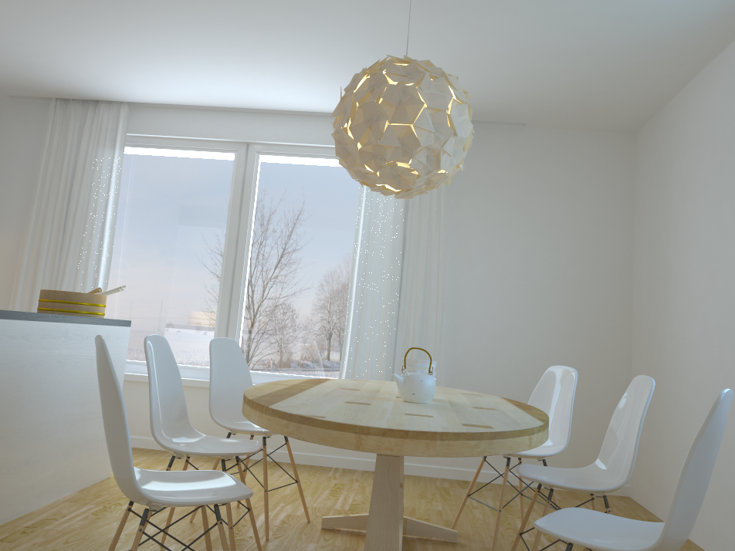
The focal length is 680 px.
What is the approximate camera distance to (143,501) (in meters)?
1.90

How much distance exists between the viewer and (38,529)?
3.10m

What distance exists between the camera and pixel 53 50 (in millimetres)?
4500

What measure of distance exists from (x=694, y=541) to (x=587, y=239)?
219 cm

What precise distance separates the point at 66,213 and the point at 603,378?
4.35 meters

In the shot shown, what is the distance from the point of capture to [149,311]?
18.0ft

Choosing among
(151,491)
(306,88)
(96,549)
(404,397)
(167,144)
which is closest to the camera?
(151,491)

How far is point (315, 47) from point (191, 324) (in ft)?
8.09

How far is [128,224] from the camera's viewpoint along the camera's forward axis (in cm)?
556

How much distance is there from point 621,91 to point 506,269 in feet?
5.01

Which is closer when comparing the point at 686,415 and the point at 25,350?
the point at 25,350

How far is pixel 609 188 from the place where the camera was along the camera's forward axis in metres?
5.24

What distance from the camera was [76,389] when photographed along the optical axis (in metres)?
3.70

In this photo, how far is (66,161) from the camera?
18.0 feet

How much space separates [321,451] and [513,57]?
10.2 feet

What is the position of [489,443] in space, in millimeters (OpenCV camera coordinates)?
(339, 467, 1945)

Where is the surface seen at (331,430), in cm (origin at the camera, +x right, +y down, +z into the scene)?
(-10, 42, 187)

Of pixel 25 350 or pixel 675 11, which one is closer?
pixel 25 350

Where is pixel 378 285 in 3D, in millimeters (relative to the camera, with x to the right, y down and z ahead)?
(84, 77, 5183)

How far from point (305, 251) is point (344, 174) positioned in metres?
0.70

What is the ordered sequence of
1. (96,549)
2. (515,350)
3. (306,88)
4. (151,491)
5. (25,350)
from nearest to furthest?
(151,491) → (96,549) → (25,350) → (306,88) → (515,350)

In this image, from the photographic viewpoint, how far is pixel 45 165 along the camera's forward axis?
5.50 metres
